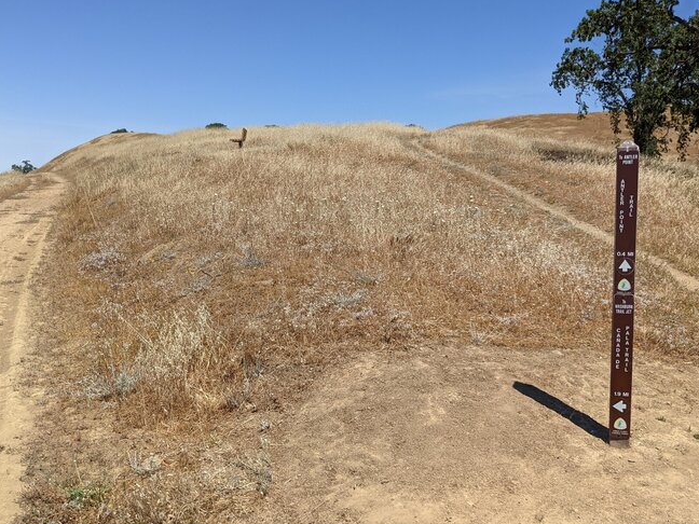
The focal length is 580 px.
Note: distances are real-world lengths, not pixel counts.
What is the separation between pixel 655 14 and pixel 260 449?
774 inches

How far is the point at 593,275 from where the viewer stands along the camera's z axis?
864 cm

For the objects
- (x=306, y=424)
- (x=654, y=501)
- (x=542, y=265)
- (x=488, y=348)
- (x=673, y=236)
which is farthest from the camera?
(x=673, y=236)

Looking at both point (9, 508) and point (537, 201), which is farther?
point (537, 201)

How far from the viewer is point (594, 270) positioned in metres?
8.96

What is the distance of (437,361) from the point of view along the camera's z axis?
5.92 meters

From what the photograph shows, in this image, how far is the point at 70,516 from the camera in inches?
161

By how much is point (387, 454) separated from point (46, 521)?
2.51m

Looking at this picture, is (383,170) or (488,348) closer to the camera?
(488,348)

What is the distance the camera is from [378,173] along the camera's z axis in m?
15.8

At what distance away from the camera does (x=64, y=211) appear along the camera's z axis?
18537mm

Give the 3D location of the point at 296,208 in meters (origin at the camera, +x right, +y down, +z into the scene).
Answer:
(-1.06, -1.06, 11.70)

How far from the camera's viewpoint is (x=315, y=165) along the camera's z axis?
1672 centimetres

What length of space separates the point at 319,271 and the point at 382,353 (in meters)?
2.42

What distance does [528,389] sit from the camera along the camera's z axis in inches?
211

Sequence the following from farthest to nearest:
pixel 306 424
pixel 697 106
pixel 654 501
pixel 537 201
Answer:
pixel 697 106 > pixel 537 201 > pixel 306 424 > pixel 654 501

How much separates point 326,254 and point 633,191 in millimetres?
5390

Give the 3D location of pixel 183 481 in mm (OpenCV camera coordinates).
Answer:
(-1268, 1682, 4421)

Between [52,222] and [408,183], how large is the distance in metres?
10.5

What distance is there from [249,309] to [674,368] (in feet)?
16.2

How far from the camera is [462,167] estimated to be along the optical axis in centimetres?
1979

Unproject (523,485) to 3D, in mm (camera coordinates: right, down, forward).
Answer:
(1252, 1608, 4100)

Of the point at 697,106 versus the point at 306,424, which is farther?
the point at 697,106
